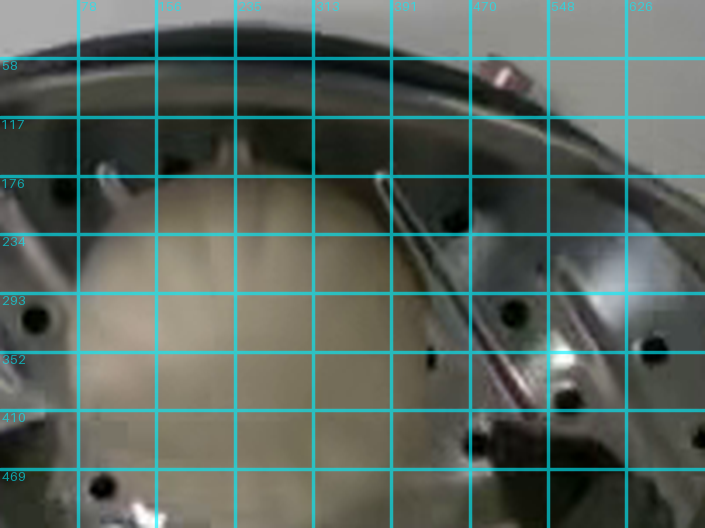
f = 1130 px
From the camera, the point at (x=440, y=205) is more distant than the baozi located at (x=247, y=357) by 4.2 cm.
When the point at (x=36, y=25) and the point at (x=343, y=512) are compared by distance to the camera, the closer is the point at (x=343, y=512).
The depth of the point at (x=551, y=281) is 26.0 cm.
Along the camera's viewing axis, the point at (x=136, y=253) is 22.0 cm out.
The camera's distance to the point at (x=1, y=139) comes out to 23.8 cm.
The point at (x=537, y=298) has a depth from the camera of 26.1 cm.
